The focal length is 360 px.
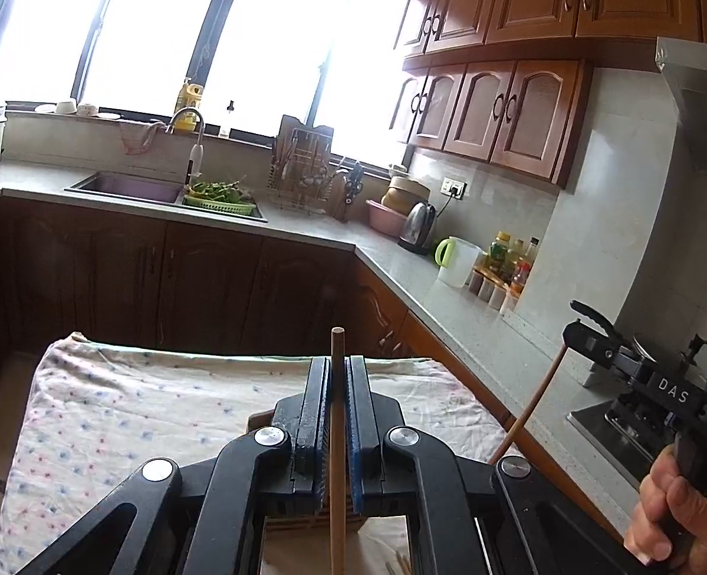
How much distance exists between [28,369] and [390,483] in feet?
5.552

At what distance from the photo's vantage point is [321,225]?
1564 millimetres

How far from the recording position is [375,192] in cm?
199.2

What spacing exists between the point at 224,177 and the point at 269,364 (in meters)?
1.303

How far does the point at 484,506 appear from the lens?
63 millimetres

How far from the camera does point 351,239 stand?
1.489 m

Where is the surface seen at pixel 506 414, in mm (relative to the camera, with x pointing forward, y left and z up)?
(699, -329, -271)

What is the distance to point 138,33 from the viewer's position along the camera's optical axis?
52.24 inches

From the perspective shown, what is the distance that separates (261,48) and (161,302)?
1.419 meters

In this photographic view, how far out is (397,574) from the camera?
32.7cm

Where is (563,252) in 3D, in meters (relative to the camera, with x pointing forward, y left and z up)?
(0.953, -0.628, 0.097)

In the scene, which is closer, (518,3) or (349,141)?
(518,3)

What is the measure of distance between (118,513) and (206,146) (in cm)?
178.8

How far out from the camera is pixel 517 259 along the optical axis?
132.8 cm

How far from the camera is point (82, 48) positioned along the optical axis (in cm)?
120.7

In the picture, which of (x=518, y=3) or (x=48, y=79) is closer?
(x=518, y=3)

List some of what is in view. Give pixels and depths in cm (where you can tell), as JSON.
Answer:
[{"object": "wooden chopstick", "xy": [336, 524]}, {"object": "pan", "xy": [641, 346], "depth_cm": 60.1}, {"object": "floral cloth", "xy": [127, 407], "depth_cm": 42.1}]

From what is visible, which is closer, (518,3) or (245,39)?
(518,3)
